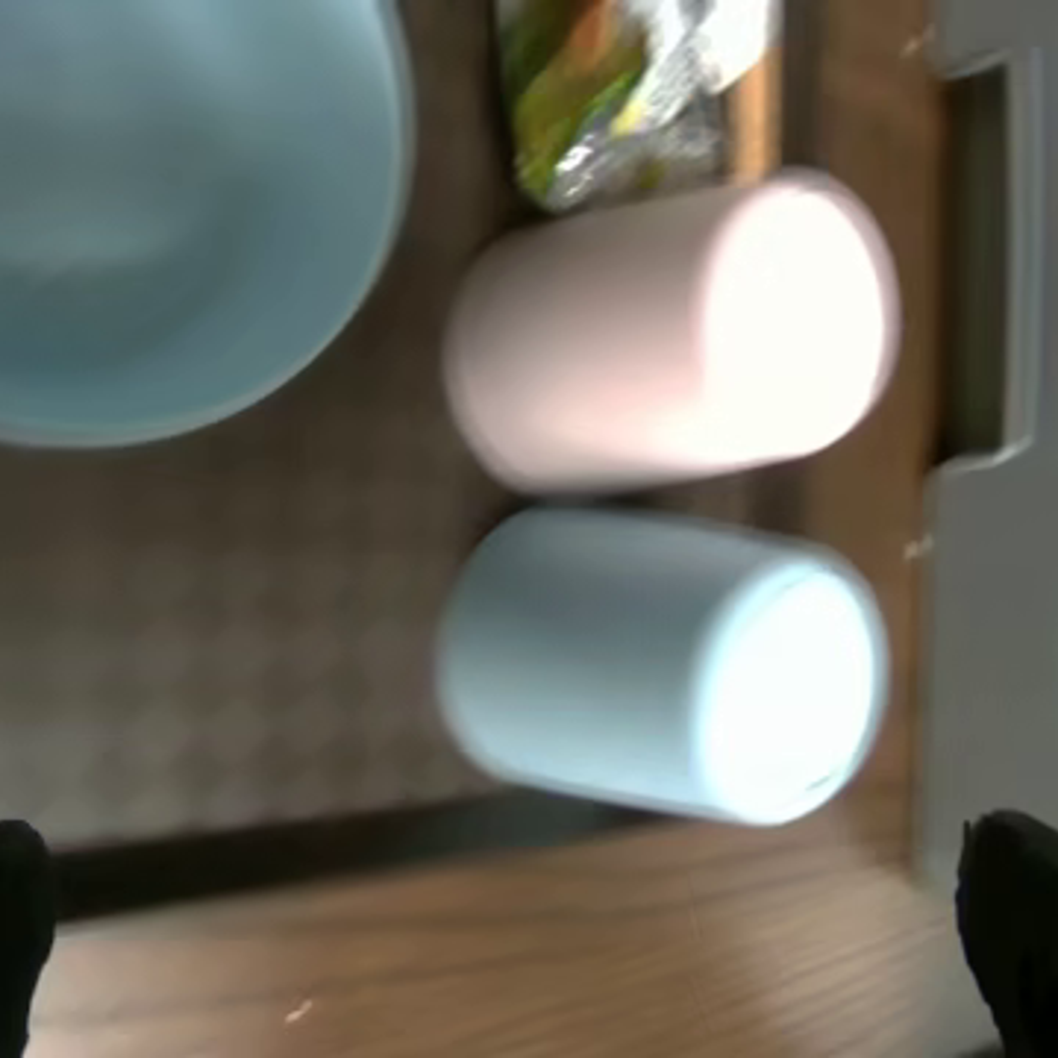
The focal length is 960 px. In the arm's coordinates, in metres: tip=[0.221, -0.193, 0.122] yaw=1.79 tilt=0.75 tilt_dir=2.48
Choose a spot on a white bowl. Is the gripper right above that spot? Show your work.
White bowl: pixel (33, 204)
Spot straight below the gripper: (139, 683)
Gap right in the picture ≈ -0.022 m
Gap up in the picture ≈ 0.096 m
Picture right, in the arm's axes = (cos(yaw), sin(yaw)) = (cos(1.79), sin(1.79)) = (-0.217, 0.976)
Picture up, in the arm's axes = (-sin(yaw), cos(yaw)) = (-0.976, -0.217)
Move = gap right × picture right + gap up × picture up = -0.022 × (-0.217, 0.976) + 0.096 × (-0.976, -0.217) = (-0.089, -0.042) m
Goal = tip + move = (0.221, -0.193) + (-0.089, -0.042) = (0.132, -0.235) m
Distance to move = √((-0.089)² + (-0.042)²) = 0.098 m
Lined up (within 0.02 m)? 0.098 ≥ 0.02, so no
